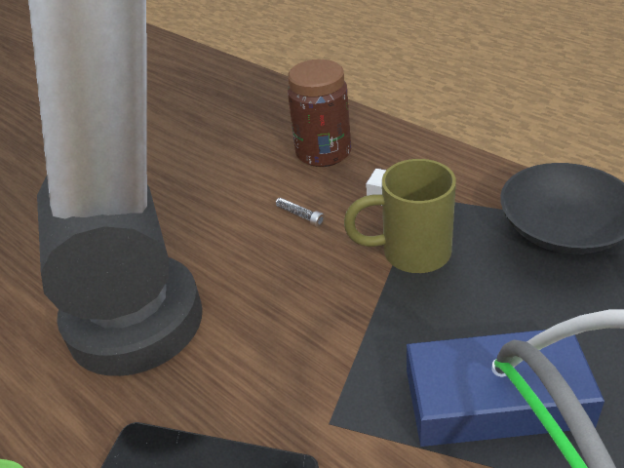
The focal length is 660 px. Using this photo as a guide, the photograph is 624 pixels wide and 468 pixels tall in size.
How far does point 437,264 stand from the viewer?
2.003ft

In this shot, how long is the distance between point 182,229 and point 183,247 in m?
0.028

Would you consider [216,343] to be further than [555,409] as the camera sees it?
Yes

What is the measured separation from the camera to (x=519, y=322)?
558mm

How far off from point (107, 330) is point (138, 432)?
0.091 m

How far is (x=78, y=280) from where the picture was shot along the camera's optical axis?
489 millimetres

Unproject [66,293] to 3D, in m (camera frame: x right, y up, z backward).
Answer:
(-0.178, -0.044, -0.493)

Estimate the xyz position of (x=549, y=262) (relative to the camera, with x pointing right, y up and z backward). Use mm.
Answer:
(220, -27, -607)

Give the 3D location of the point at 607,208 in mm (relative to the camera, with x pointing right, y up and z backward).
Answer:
(290, 25, -639)

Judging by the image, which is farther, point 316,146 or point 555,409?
point 316,146

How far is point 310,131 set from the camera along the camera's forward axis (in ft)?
2.360

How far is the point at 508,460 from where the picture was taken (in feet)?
1.526

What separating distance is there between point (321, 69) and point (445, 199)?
0.230 m

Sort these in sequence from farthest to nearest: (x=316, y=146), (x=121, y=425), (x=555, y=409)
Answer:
(x=316, y=146), (x=121, y=425), (x=555, y=409)

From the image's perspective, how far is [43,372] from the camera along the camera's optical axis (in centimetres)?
56.9

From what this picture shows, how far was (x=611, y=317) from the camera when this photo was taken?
30.0 cm

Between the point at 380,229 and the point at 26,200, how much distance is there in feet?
1.311

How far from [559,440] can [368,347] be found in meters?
0.212

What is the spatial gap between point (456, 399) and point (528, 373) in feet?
0.189

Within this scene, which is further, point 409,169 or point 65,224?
point 409,169

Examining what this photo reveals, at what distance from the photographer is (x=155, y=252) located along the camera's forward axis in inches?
19.54

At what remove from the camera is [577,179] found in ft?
2.171

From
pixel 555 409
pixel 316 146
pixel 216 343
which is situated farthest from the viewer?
pixel 316 146
